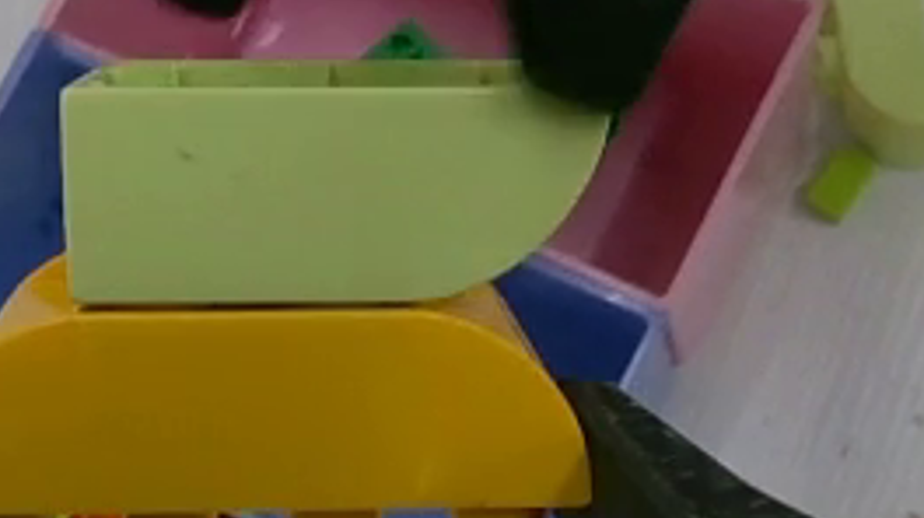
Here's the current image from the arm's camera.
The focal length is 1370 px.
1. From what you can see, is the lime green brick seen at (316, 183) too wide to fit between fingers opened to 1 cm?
Yes.
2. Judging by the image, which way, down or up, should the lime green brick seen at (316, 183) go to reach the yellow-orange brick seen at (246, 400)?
Down.
